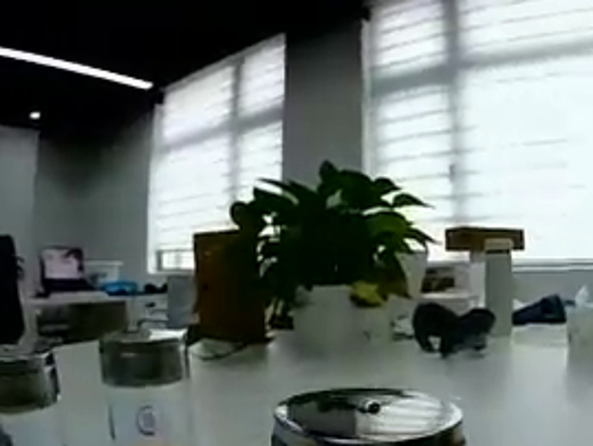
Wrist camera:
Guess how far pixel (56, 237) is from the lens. Approx. 4.74 meters.
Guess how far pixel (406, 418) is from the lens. Approx. 0.09 meters.
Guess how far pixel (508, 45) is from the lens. Approx. 2.24 meters.
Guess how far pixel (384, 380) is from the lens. Approx. 0.62 meters.
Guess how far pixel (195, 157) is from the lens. Approx. 3.87 meters.
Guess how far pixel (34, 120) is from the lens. Approx. 4.63 meters.
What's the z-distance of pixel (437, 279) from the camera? Approx. 1.74 meters.
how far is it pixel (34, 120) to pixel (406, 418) Approx. 5.62 meters.
